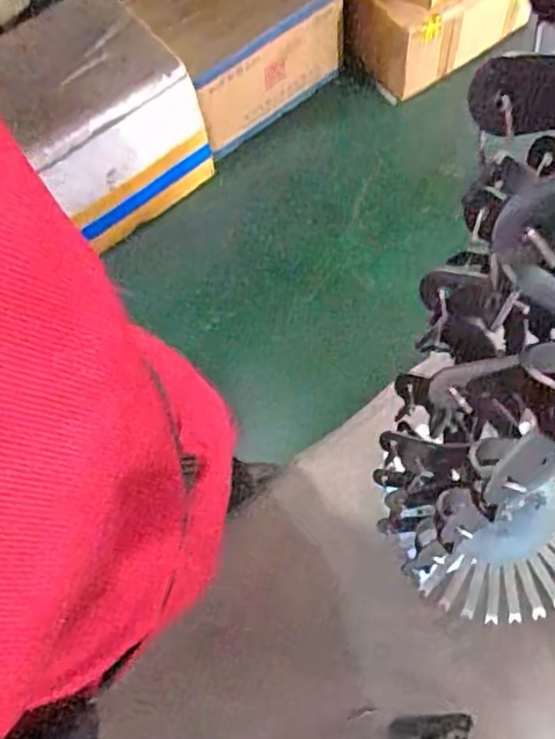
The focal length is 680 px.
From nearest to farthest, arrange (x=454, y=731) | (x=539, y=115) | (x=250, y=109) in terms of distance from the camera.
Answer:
(x=539, y=115)
(x=454, y=731)
(x=250, y=109)

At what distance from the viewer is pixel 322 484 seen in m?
0.708

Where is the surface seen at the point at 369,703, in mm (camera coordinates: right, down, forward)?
(86, 310, 607)

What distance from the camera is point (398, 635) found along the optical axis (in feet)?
2.050

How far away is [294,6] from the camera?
55.87 inches

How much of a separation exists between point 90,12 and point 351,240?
0.661 m

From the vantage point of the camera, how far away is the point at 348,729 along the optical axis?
60.2 cm

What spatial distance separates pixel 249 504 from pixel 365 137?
3.685 ft

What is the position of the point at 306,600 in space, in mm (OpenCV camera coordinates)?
(31, 228, 659)

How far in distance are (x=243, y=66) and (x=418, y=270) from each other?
553mm

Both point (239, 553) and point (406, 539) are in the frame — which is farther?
point (239, 553)

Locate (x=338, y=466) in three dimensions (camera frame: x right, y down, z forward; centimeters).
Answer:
(6.8, 10.4, 71.2)

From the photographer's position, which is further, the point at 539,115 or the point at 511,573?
the point at 511,573

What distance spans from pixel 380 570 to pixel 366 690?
112mm

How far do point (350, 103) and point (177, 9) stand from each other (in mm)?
405

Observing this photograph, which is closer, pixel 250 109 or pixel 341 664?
pixel 341 664

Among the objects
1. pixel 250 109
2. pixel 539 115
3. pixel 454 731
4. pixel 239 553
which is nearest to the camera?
pixel 539 115

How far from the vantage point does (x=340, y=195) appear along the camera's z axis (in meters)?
1.593

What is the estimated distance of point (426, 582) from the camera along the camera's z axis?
60.2 cm

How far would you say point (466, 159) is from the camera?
5.008ft

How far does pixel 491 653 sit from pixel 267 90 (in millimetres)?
1283

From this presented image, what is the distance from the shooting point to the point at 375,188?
5.173 feet

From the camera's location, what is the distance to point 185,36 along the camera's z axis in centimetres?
142.8
